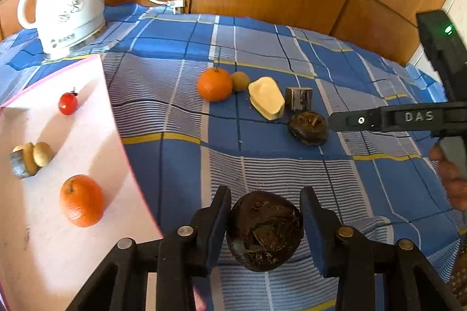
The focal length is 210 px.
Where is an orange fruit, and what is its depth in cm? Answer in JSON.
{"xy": [214, 83], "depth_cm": 21.8}
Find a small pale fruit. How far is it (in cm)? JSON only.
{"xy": [240, 80], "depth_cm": 25.0}
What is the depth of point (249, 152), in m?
0.206
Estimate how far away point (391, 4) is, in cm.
44.2
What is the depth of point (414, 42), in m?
0.557
